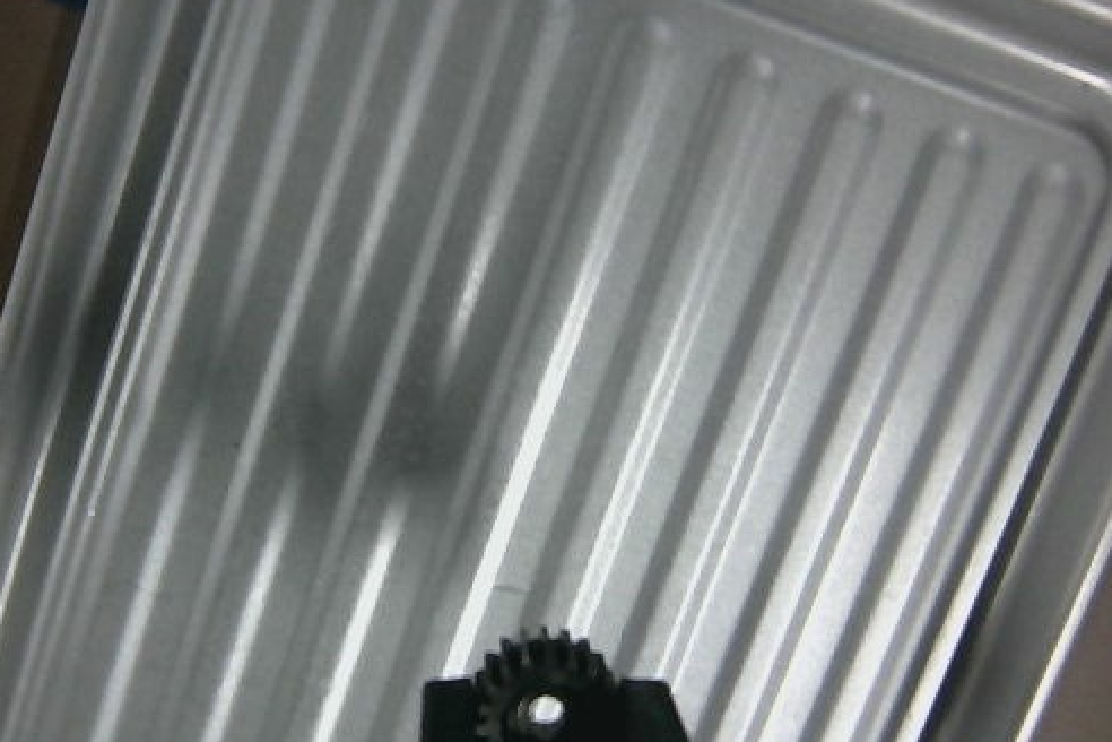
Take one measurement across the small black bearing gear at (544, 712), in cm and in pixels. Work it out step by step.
True span: about 1.9 cm
Edge pixels: (480, 717), (613, 707)
Apparent span = sqrt((613 - 480)^2 + (717 - 707)^2) = 133 px
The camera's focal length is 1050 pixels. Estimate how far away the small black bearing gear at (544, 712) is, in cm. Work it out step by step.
Distance = focal length * true span / apparent span = 1050 * 1.9 / 133 = 15.0 cm
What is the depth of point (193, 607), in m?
0.20
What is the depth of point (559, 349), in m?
0.20
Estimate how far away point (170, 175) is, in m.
0.19
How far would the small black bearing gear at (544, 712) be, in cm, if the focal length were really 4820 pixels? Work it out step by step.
Distance = focal length * true span / apparent span = 4820 * 1.9 / 133 = 68.9 cm
